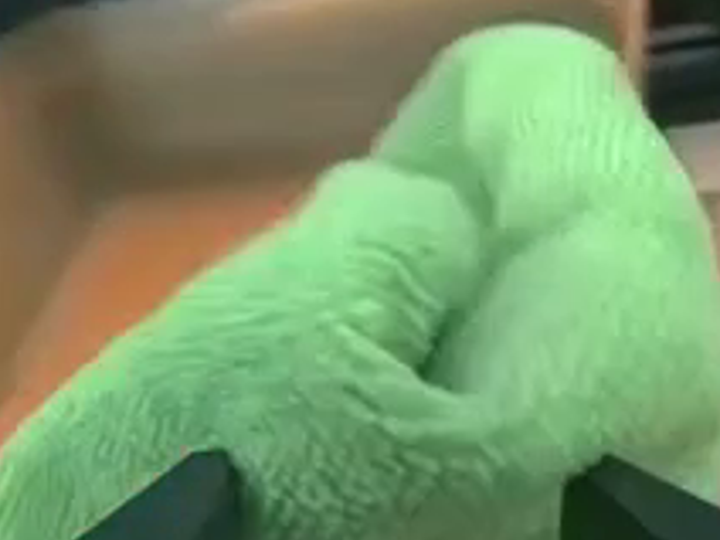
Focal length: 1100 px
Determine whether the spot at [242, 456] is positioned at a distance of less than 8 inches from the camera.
Yes

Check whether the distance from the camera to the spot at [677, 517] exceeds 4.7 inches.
No

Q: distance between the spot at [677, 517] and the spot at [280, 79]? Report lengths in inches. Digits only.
10.0

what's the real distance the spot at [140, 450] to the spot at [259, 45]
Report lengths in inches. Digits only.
8.8

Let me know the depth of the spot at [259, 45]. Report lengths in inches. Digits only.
12.6

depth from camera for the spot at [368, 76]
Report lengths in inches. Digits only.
12.5

